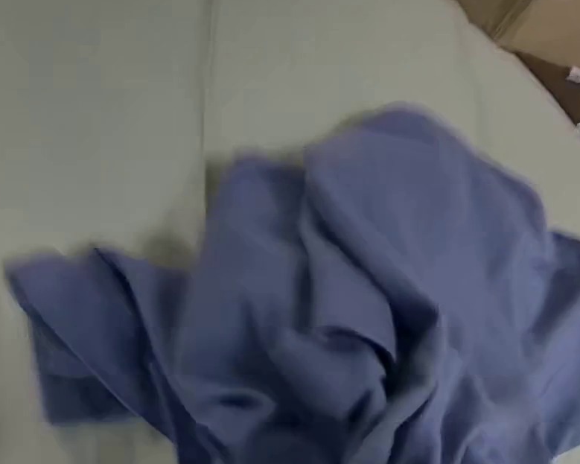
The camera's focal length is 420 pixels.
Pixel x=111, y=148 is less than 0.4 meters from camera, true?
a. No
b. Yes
b.
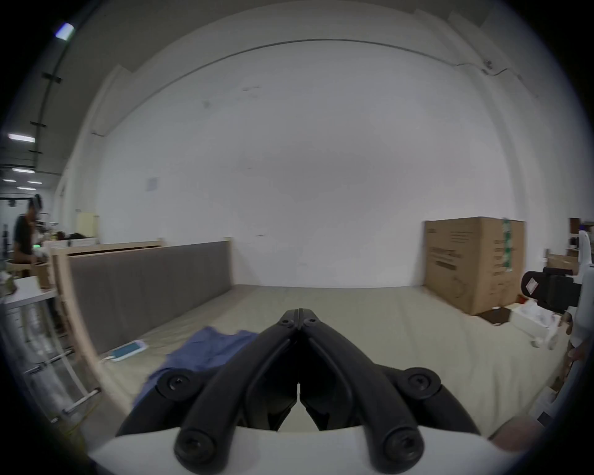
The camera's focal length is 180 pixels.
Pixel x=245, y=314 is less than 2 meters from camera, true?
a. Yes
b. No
a.
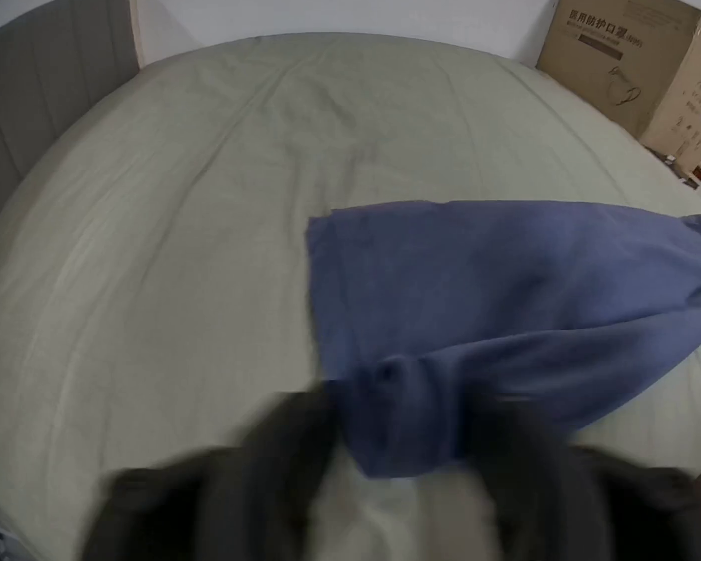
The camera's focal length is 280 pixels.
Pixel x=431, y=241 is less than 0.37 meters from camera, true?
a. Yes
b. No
a.
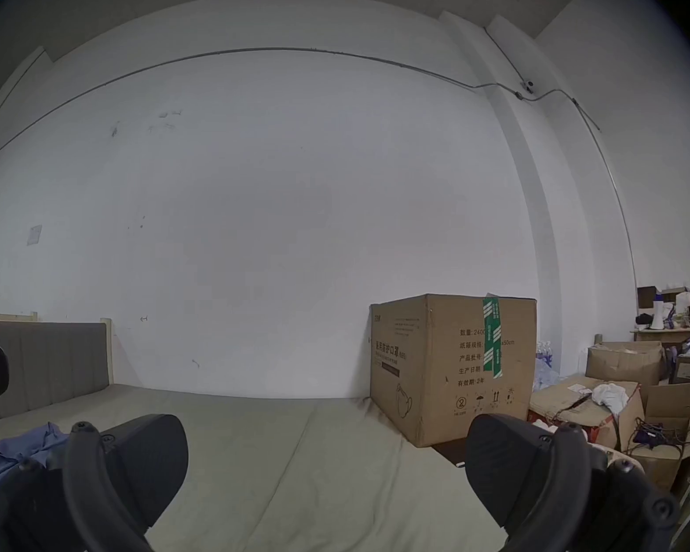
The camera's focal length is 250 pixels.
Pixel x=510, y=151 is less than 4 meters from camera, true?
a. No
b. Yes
b.
